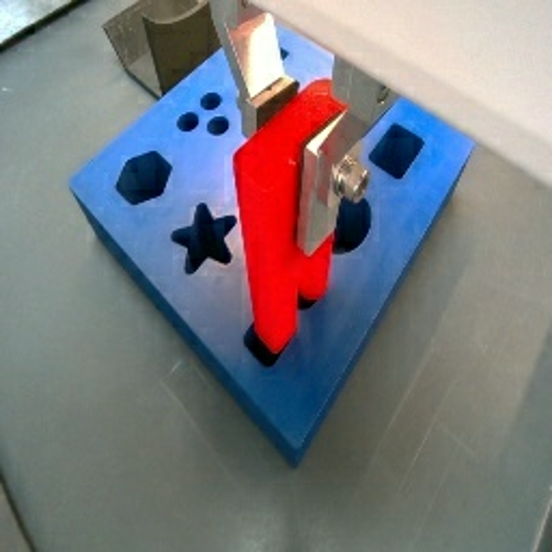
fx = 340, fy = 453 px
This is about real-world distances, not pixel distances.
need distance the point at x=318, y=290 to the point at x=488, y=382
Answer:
141 millimetres
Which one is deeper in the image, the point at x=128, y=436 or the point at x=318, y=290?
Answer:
the point at x=128, y=436
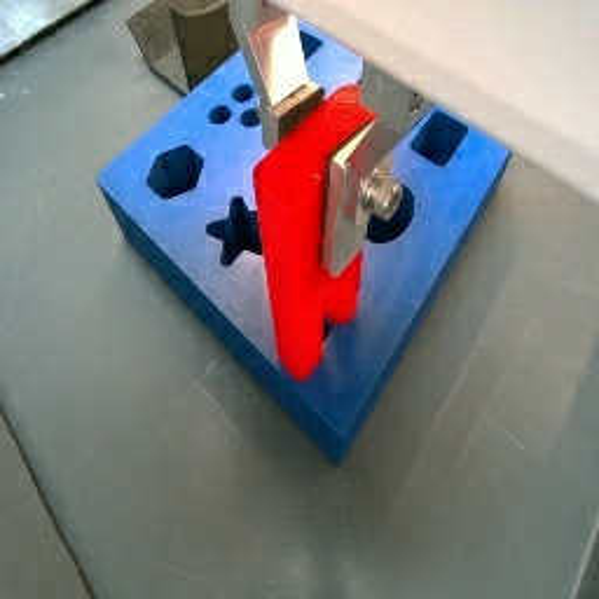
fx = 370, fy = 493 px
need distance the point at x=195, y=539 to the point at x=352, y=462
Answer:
100 millimetres
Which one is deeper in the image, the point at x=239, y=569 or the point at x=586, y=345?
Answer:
the point at x=586, y=345
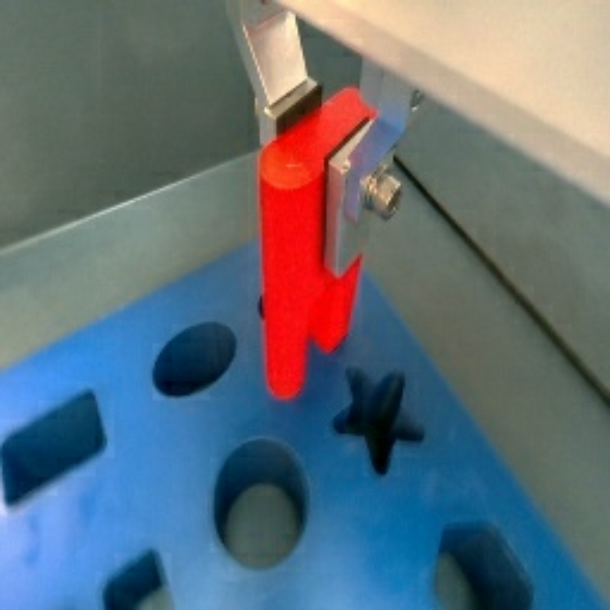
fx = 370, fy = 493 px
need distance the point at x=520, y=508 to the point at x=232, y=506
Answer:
145 millimetres
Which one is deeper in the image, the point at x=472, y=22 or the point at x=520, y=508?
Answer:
the point at x=520, y=508
